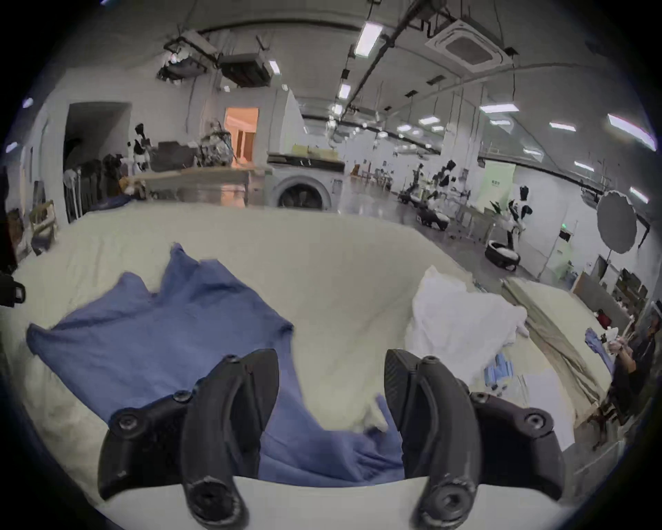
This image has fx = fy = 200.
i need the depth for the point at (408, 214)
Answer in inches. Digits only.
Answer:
187.0
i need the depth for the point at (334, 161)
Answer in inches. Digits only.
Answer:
51.5
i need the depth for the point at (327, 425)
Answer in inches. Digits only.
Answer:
7.6
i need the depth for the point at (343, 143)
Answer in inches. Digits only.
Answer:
249.1
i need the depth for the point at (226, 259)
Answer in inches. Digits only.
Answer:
18.3
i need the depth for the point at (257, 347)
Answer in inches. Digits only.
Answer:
10.9
